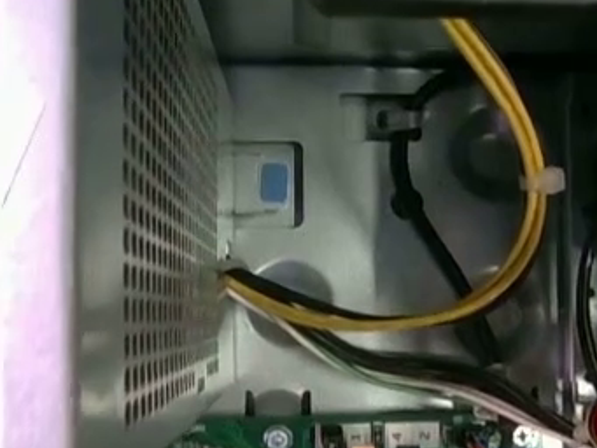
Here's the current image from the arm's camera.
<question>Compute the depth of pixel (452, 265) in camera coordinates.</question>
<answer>0.213 meters</answer>
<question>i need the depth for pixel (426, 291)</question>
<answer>0.215 meters</answer>
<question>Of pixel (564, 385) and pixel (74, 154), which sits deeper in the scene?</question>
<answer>pixel (564, 385)</answer>
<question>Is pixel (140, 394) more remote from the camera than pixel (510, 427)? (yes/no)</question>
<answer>no</answer>
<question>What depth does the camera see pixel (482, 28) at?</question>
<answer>0.195 meters</answer>
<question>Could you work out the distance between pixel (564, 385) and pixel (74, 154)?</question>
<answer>0.185 meters</answer>
